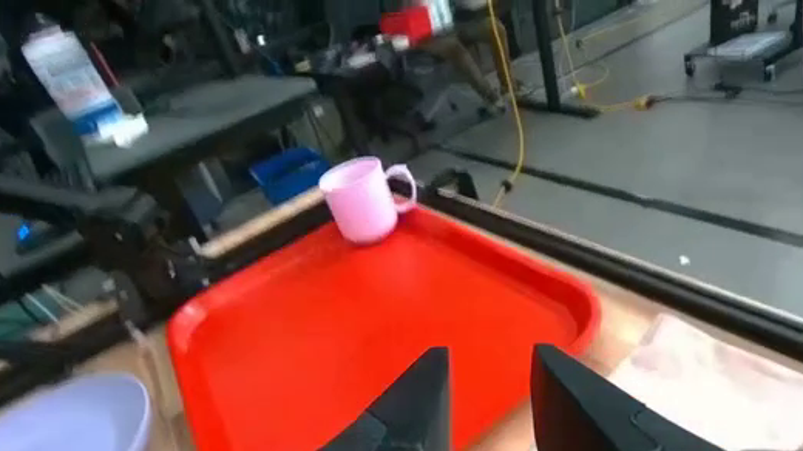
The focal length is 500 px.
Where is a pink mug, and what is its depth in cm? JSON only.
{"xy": [363, 207], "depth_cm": 64.9}
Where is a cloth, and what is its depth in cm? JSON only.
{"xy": [728, 394], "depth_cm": 34.6}
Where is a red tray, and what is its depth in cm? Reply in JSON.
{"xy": [295, 340], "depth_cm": 55.1}
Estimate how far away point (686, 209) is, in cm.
201.5
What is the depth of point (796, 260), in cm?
163.1
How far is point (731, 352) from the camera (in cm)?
36.8
